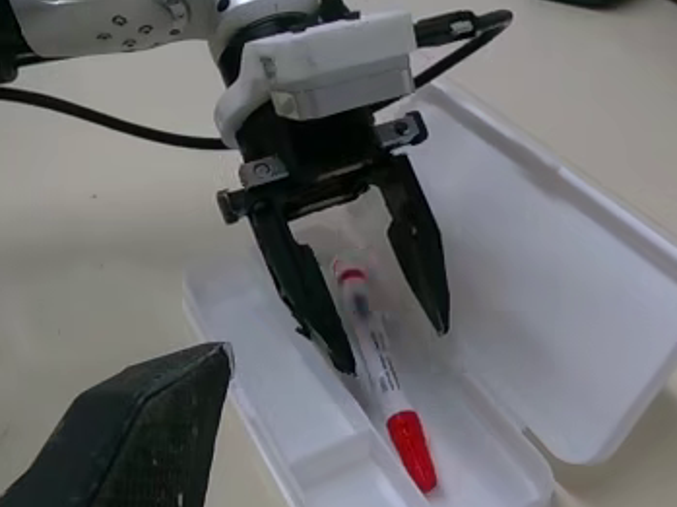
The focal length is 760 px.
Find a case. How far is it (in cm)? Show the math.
Pixel: (579, 307)
Endpoints: (271, 472), (615, 206)
Apparent size = √((615 - 271)² + (472 - 206)²) = 435 px
Actual size ≈ 17.3 cm
Depth = focal length × actual size / apparent size = 760 × 17.3 / 435 = 30.2 cm
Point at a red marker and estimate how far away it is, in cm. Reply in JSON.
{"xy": [406, 434], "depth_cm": 30.7}
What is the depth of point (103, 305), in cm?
37.9
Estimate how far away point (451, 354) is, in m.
0.35
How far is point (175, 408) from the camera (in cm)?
8.3
